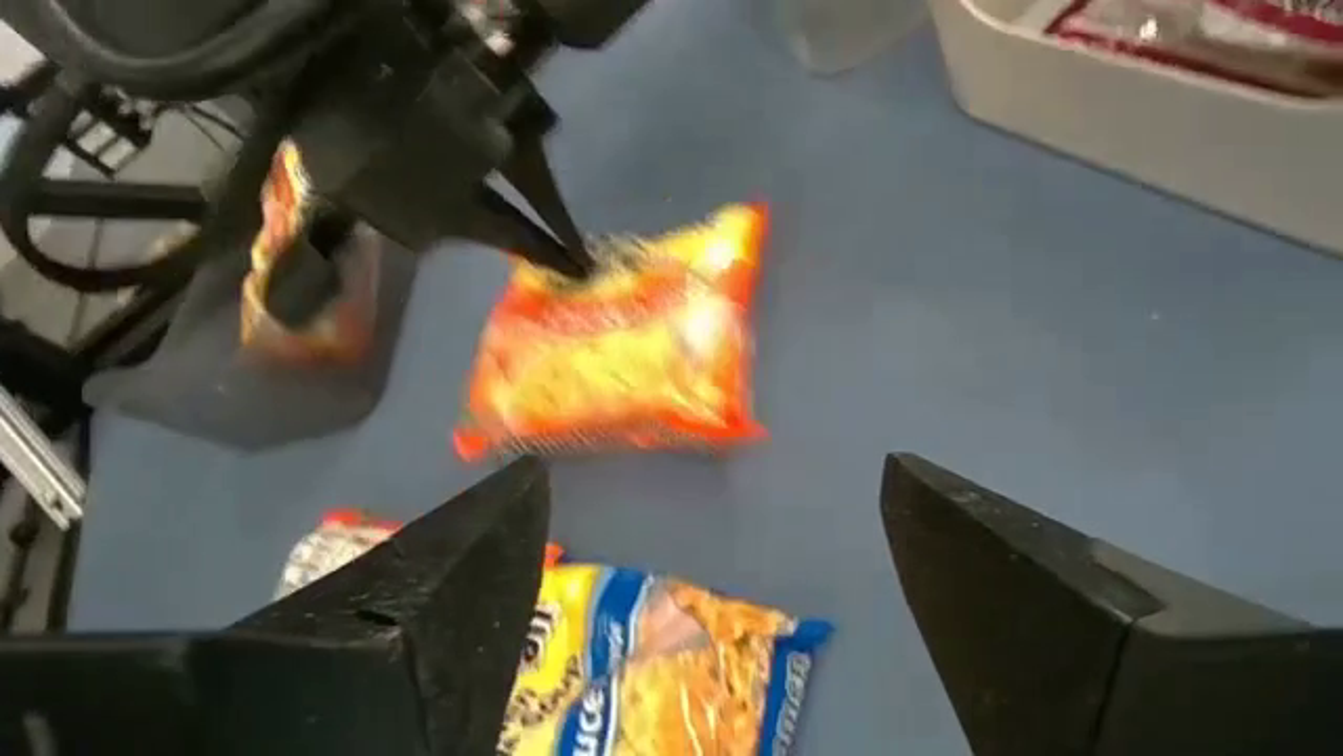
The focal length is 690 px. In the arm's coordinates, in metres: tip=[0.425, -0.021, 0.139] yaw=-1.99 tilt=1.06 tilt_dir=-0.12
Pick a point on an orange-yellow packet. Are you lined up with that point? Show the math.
Orange-yellow packet: at (613, 358)
Where the gripper would land if it went straight down: (910, 672)
Error right in the picture ~ -0.085 m
Error up in the picture ~ 0.120 m
Picture right, in the arm's axes = (cos(yaw), sin(yaw)) = (cos(-1.99), sin(-1.99)) = (-0.407, -0.913)
Picture up, in the arm's axes = (-sin(yaw), cos(yaw)) = (0.913, -0.407)
Move = error right * picture right + error up * picture up = -0.085 * (-0.407, -0.913) + 0.120 * (0.913, -0.407) = (0.144, 0.029) m
Goal = tip + move = (0.425, -0.021) + (0.144, 0.029) = (0.569, 0.008) m
Length of the move = sqrt(0.144**2 + 0.029**2) = 0.147 m
Lined up (within 0.02 m)? 0.147 >= 0.02, so no
